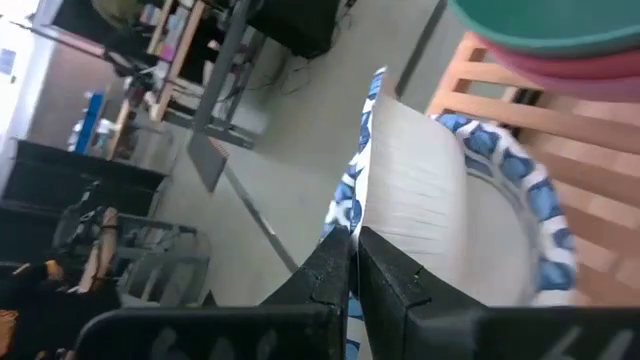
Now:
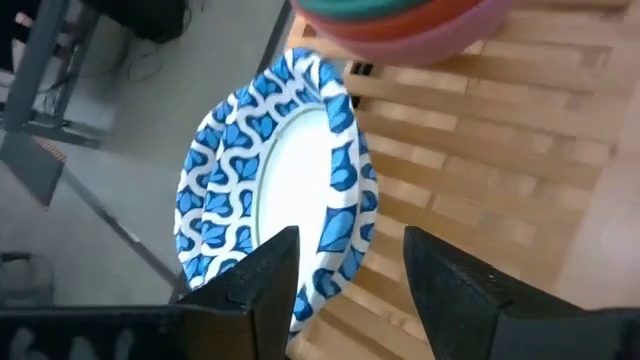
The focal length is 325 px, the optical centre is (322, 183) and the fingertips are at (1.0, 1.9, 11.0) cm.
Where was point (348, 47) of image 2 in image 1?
[532, 81]
